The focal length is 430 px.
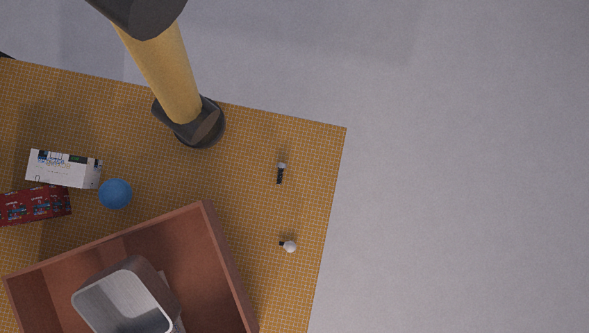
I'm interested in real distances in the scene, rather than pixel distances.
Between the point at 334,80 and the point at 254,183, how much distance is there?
868 mm

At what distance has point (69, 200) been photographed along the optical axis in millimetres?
931

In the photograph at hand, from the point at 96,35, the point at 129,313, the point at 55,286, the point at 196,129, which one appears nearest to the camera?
the point at 196,129

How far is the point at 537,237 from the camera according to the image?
65.80 inches

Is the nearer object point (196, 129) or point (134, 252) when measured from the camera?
point (196, 129)

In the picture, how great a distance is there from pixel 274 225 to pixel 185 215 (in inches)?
7.73

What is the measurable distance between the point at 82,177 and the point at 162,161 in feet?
0.54

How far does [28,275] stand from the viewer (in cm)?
86.8

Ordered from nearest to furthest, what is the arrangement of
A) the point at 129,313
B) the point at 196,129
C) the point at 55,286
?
the point at 196,129
the point at 129,313
the point at 55,286

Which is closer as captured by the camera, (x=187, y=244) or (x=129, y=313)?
(x=129, y=313)

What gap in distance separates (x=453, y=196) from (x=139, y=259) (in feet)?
4.15

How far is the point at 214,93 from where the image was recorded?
5.479 feet

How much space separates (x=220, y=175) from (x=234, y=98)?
78.4 cm

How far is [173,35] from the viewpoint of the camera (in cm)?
48.1

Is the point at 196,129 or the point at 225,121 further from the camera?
the point at 225,121

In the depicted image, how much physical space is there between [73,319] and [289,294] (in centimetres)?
46.6

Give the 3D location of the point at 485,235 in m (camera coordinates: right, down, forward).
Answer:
(0.746, 0.271, 1.666)

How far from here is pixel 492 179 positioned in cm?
168.1

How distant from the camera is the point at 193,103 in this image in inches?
27.56

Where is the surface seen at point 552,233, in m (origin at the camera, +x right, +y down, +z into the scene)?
(1.015, 0.264, 1.674)

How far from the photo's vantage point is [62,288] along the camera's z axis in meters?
0.92

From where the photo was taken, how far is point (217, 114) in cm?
81.9

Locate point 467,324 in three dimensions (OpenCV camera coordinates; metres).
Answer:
(0.669, 0.610, 1.642)
